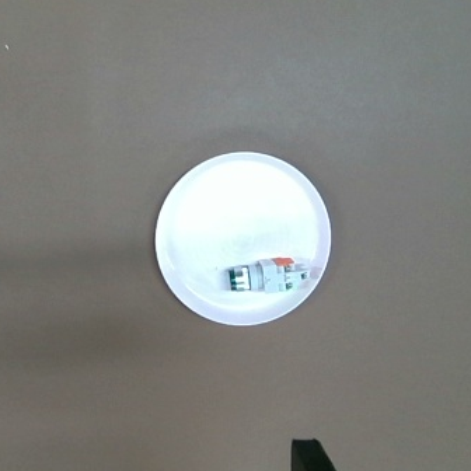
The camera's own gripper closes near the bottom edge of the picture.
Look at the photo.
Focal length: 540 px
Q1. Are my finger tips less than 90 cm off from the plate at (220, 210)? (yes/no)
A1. Yes.

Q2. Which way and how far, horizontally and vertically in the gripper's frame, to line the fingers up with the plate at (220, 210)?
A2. 7.2 cm to the right, 5.4 cm up.

